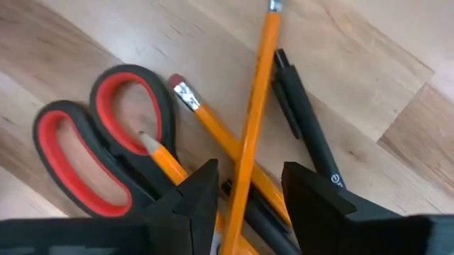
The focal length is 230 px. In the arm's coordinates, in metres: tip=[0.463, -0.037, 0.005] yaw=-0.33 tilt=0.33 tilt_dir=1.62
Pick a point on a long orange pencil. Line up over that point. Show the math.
Long orange pencil: pixel (253, 121)
Going straight down, the gripper lands at: (254, 167)
Error right in the picture ≈ 0.000 m
Error up in the picture ≈ 0.022 m
Picture right, in the arm's axes = (cos(yaw), sin(yaw)) = (cos(-0.33), sin(-0.33)) = (0.946, -0.324)
Picture up, in the arm's axes = (-sin(yaw), cos(yaw)) = (0.324, 0.946)
Move = error right × picture right + error up × picture up = 0.000 × (0.946, -0.324) + 0.022 × (0.324, 0.946) = (0.007, 0.021) m
Target = tip + move = (0.463, -0.037) + (0.007, 0.021) = (0.470, -0.016) m
Length of the move = √(0.007² + 0.021²) = 0.022 m
Lined up before the move (within 0.02 m)? 0.022 ≥ 0.02, so no
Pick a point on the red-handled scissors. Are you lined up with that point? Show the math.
Red-handled scissors: pixel (99, 153)
Going straight down, the gripper lands at: (254, 167)
Error right in the picture ≈ -0.075 m
Error up in the picture ≈ 0.005 m
Picture right, in the arm's axes = (cos(yaw), sin(yaw)) = (cos(-0.33), sin(-0.33)) = (0.946, -0.324)
Picture up, in the arm's axes = (-sin(yaw), cos(yaw)) = (0.324, 0.946)
Move = error right × picture right + error up × picture up = -0.075 × (0.946, -0.324) + 0.005 × (0.324, 0.946) = (-0.069, 0.029) m
Target = tip + move = (0.463, -0.037) + (-0.069, 0.029) = (0.394, -0.008) m
Length of the move = √((-0.069)² + 0.029²) = 0.075 m
Lined up (within 0.02 m)? 0.075 ≥ 0.02, so no
